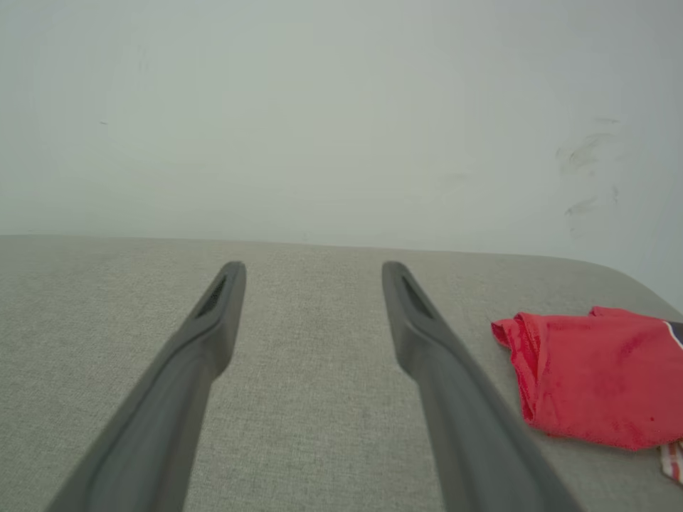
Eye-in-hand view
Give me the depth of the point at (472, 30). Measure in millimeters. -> Depth: 518 millimeters.
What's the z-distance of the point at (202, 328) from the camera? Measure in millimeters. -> 78 millimeters, roughly.
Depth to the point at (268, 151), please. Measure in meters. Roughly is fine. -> 0.61 meters, roughly.
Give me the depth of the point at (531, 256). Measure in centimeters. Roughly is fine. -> I'd estimate 51 centimeters.
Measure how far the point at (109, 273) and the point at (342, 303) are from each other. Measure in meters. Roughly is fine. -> It's about 0.29 meters.
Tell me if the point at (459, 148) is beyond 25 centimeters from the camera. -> yes
